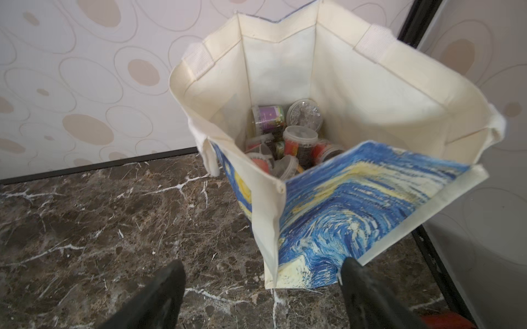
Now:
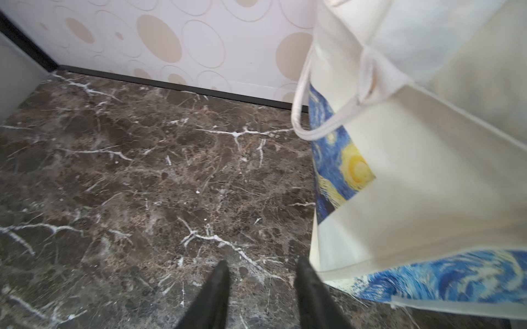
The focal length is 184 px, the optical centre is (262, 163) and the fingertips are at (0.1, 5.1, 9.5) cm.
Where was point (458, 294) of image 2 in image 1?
[357, 250]
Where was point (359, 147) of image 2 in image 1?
[237, 172]
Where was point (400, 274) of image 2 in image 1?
[326, 253]
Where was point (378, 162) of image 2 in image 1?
[246, 180]
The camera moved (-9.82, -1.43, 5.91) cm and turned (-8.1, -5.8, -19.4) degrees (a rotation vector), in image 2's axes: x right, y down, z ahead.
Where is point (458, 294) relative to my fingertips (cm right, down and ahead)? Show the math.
Match in image 1: (357, 250)
Lens distortion: small
Corrected for the turn = (357, 250) rotated by (8.1, 5.8, 19.4) degrees = (344, 252)
Disparity in x = 344 - 458 = -114 px
Pixels from centre = 344 - 262 = 82 px
Depth = (focal length * move right - pixels from centre * move ahead) / disparity = (184 * (-9.82) - 82 * 5.91) / (-114) = (-1806.88 - 484.62) / (-114) = -2291.5 / (-114) = 20.1 cm
Right of the camera: about 21.5 cm
Down from the camera: about 13.3 cm
From the fingertips = (right, down, depth) - fingertips = (21.5, 13.3, 20.1) - (0.1, 5.1, 9.5) = (21.4, 8.2, 10.6) cm
If I closed now, would that point be between the fingertips? no
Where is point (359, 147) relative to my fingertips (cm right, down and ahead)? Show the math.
Match in image 1: (237, 172)
Lens distortion: small
Corrected for the turn = (237, 172) rotated by (8.1, 5.8, 19.4) degrees = (258, 141)
Disparity in x = 258 - 359 = -101 px
Pixels from centre = 258 - 262 = -4 px
Depth = (focal length * move right - pixels from centre * move ahead) / disparity = (184 * (-9.82) - (-4) * 5.91) / (-101) = (-1806.88 - (-23.64)) / (-101) = -1783.24 / (-101) = 17.7 cm
Right of the camera = (x - centre x) * depth / focal length = (359 - 262) * 17.7 / 184 = 9.3 cm
Down from the camera = (y - centre y) * depth / focal length = (147 - 163) * 17.7 / 184 = -1.5 cm
From the fingertips = (right, down, depth) - fingertips = (9.3, -1.5, 17.7) - (0.1, 5.1, 9.5) = (9.2, -6.6, 8.2) cm
If I closed now, would that point be between the fingertips? no
